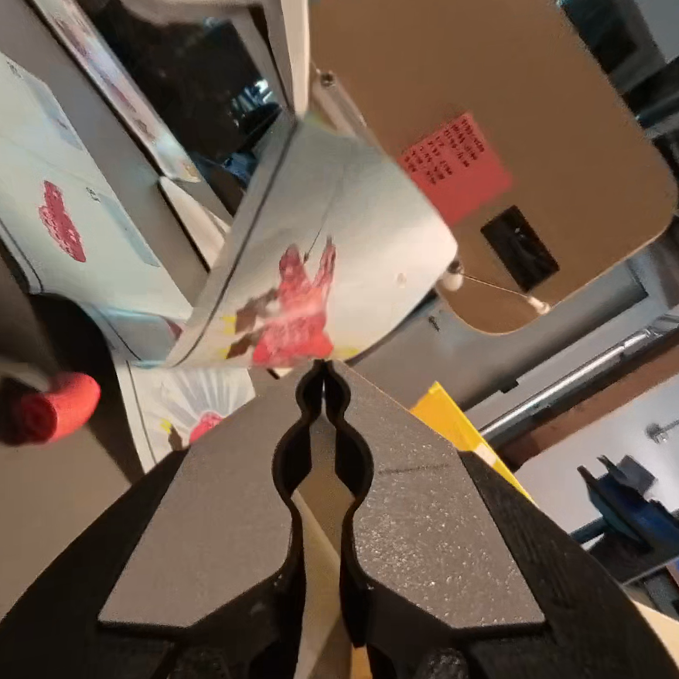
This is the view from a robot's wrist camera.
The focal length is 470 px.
[request] The surface at (157, 362) — depth?
[reply] 8.2 inches
[request] Estimate the distance from the camera to the surface at (553, 468).
[reply] 181.8 inches
[request] Guess how far the surface at (81, 584) is from the lens.
[reply] 2.5 inches
[request] Which of the surface at (88, 215) and the surface at (539, 356) is at the front, depth-wise?
[reply] the surface at (88, 215)
[request] In this picture, how far from the camera is the surface at (34, 374)?
[reply] 6.4 inches
[request] If I'm looking through this camera, how far away is the surface at (169, 241)?
[reply] 14.5 inches
